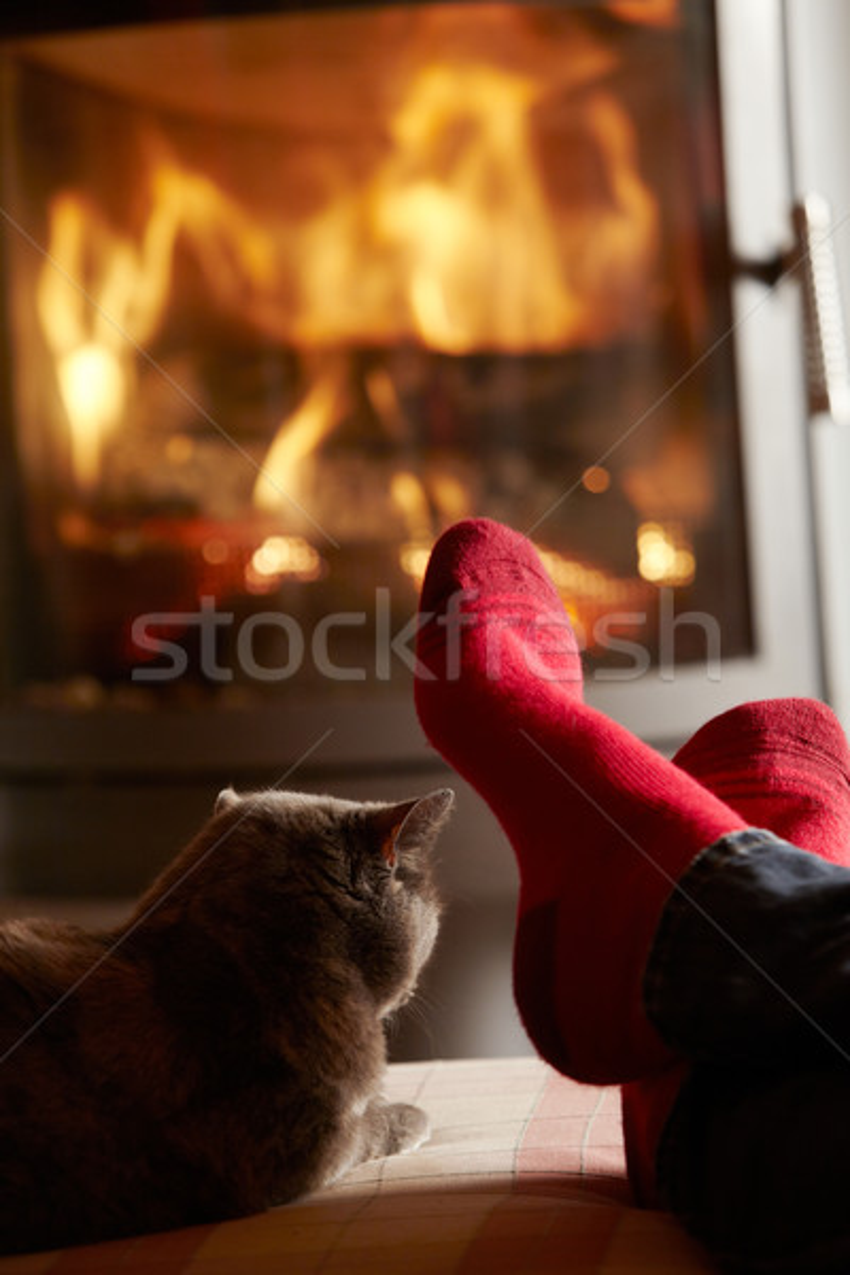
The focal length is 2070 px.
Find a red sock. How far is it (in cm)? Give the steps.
Position in the image: (557, 800)
Endpoints: (468, 523), (647, 1072)
Apparent span = √((647 - 468)² + (1072 - 523)²) = 577 px
Actual span ≈ 23.0 cm
Depth = focal length × actual span / apparent span = 2070 × 23.0 / 577 = 82.5 cm
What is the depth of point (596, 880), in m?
0.79
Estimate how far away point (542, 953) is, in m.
0.82
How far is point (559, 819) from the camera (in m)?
0.83
